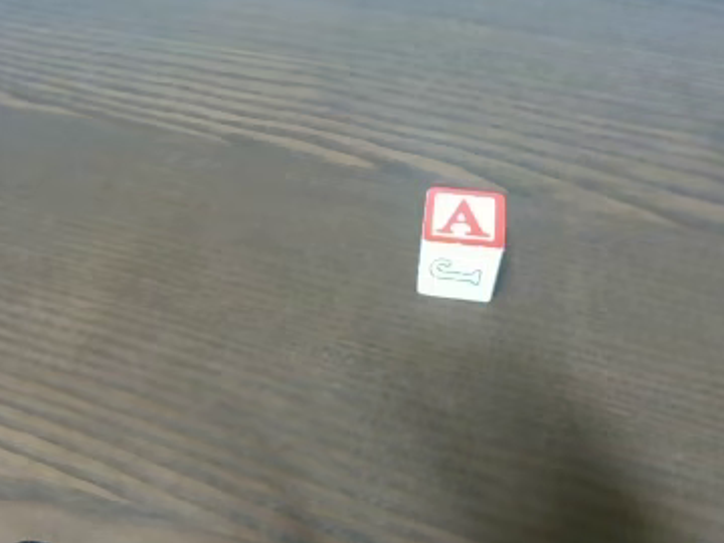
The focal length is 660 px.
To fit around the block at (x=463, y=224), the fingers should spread 3.0 centimeters.
